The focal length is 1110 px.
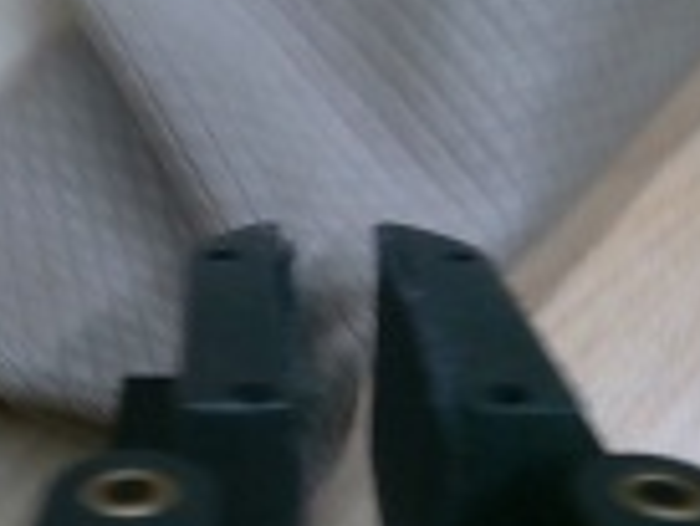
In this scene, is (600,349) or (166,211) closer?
(166,211)

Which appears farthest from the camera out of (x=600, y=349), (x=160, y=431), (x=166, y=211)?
(x=600, y=349)

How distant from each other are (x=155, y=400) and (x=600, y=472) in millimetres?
32

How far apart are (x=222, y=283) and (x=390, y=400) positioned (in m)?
0.02

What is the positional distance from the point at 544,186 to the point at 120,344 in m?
0.05

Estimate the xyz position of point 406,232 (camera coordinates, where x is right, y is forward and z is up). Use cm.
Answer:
(0.5, 9.7, 0.3)

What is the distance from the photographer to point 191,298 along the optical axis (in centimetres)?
8.6

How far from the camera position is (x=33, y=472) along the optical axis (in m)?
0.10

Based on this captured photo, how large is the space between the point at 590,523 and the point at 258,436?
0.02m

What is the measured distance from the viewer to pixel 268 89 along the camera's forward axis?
0.358 ft

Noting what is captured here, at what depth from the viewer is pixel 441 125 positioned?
111 mm

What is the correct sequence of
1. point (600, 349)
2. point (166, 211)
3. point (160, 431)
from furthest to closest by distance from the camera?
point (600, 349) > point (166, 211) > point (160, 431)

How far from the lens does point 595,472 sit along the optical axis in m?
0.07

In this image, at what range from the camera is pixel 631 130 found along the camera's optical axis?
14.5cm

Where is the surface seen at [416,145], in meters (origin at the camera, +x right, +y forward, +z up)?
(0.006, 0.111, 0.012)

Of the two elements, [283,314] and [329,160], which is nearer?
[283,314]

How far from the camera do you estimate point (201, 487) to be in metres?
0.07

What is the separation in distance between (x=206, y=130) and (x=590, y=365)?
59 millimetres

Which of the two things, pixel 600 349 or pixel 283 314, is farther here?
pixel 600 349

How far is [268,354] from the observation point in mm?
80

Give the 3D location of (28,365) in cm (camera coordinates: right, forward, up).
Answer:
(-2.9, 9.6, -0.9)

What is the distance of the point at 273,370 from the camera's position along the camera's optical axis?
78 mm

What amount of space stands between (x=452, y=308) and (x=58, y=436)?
38 mm
